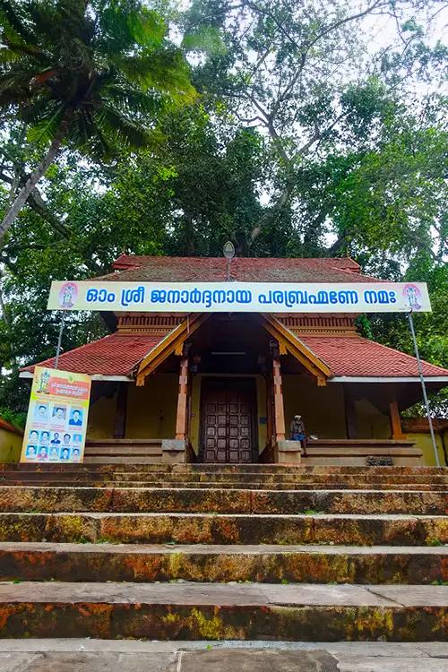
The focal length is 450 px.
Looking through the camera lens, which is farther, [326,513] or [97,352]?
[97,352]

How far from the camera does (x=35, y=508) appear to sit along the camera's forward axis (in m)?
4.12

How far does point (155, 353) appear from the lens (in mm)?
9164

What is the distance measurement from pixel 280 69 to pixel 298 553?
29550 millimetres

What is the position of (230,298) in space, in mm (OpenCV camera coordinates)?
(136, -753, 9055)

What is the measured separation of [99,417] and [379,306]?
7.67 metres

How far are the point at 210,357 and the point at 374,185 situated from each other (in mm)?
12183

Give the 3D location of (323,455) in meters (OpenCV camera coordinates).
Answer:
(2.29, 2.77, 10.34)

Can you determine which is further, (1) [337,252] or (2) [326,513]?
(1) [337,252]

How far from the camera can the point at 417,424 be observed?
1198 cm

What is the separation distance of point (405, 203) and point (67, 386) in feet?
49.8

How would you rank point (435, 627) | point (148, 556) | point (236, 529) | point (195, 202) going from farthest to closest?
point (195, 202), point (236, 529), point (148, 556), point (435, 627)

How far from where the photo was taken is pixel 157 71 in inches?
479

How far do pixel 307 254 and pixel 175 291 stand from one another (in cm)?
1457

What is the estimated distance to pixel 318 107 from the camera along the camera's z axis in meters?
25.2

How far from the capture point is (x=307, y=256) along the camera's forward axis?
2214 cm

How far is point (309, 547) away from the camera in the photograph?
3.32 m

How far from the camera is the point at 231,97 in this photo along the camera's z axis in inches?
1066

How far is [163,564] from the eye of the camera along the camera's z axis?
2.96 metres

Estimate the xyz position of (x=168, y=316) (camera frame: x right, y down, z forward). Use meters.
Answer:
(-1.63, -0.57, 13.26)

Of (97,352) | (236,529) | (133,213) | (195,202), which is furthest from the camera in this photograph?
(195,202)

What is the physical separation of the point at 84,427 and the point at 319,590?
6446 mm

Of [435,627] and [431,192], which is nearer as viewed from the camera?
[435,627]
